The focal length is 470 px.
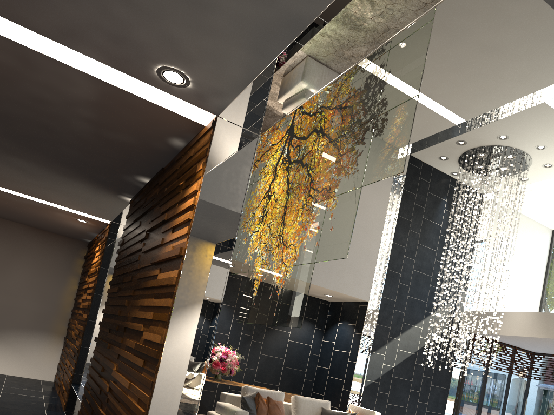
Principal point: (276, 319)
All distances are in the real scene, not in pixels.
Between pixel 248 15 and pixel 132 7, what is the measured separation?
1.83 ft

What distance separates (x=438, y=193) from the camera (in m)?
9.84

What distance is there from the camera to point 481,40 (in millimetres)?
6048

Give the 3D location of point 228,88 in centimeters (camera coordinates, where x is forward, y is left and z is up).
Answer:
(263, 27, 130)

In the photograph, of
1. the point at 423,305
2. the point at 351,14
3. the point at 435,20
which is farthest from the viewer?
the point at 423,305

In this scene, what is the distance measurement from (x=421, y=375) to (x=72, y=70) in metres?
8.59

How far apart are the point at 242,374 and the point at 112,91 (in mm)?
6817

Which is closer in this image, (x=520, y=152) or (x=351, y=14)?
(x=351, y=14)

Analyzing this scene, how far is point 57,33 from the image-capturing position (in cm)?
245

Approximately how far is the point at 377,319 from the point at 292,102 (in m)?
6.93

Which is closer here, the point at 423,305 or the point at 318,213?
the point at 318,213

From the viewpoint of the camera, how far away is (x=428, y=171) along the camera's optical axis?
969 centimetres

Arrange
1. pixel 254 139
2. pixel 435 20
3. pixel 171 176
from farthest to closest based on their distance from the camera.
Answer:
pixel 435 20 → pixel 171 176 → pixel 254 139

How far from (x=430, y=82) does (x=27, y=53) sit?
615cm

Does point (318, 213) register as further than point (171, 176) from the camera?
Yes

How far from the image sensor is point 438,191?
984 cm

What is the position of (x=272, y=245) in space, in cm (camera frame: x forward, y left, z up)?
(474, 5, 76)

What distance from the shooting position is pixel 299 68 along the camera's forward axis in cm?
231

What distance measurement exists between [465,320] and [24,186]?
7.37 metres

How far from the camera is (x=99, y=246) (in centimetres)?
716

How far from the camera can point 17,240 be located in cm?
868

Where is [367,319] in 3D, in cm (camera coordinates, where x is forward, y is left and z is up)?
(905, -175, 0)

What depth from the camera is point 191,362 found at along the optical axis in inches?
116
